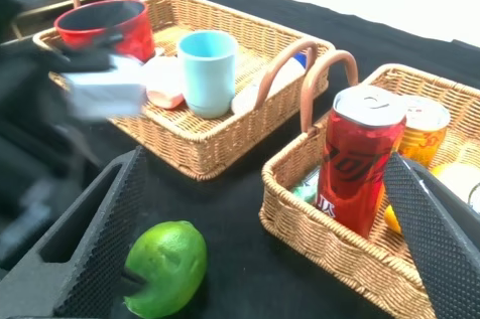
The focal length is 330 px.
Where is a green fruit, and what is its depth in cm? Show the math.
Location: (167, 255)
Edge pixels: (165, 222), (165, 315)
Size in pixels = 315 - 222 = 93 px
Actual size: about 7.4 cm
Distance from the camera = focal length * actual size / size in pixels = 330 * 7.4 / 93 = 26.3 cm
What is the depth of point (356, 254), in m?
0.270
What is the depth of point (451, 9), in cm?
66.6
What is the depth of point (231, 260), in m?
0.323
